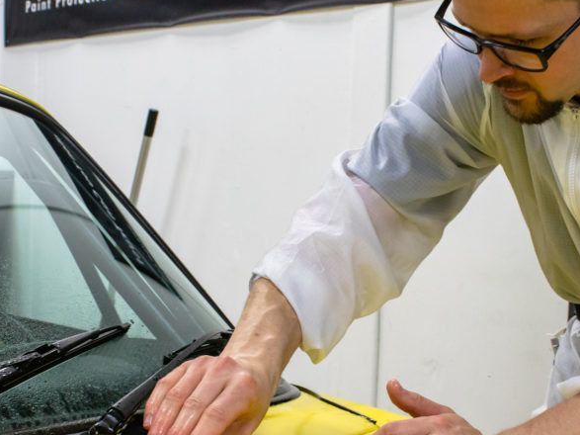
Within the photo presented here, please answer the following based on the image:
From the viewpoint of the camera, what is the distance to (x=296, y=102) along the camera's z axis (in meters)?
3.53

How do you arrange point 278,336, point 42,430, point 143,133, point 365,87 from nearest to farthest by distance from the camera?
1. point 42,430
2. point 278,336
3. point 365,87
4. point 143,133

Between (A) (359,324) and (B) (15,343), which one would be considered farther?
(A) (359,324)

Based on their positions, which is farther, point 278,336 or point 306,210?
point 306,210

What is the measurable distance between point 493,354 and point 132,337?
6.54 ft

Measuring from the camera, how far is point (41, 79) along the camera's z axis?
4593mm

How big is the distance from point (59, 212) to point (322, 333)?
0.48 meters

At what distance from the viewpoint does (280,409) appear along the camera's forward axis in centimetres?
128

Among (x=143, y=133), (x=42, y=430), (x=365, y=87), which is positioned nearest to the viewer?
(x=42, y=430)

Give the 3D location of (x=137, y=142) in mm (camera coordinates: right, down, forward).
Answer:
(-730, -357, 4168)

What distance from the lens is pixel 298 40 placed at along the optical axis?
3524 millimetres

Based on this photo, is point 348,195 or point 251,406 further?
point 348,195

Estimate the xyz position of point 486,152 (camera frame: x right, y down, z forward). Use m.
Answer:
(0.35, -0.12, 1.55)

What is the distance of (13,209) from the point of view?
1382 millimetres

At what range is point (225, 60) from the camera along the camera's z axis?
3.79m

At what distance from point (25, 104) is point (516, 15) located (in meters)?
0.86

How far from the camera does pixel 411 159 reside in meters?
1.55

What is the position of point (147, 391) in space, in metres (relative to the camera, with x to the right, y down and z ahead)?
(-0.18, 0.22, 1.10)

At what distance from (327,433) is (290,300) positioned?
244mm

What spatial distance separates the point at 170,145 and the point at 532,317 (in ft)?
6.19

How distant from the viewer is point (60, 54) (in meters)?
4.49

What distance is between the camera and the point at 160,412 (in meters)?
1.04

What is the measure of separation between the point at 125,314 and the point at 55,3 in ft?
11.5
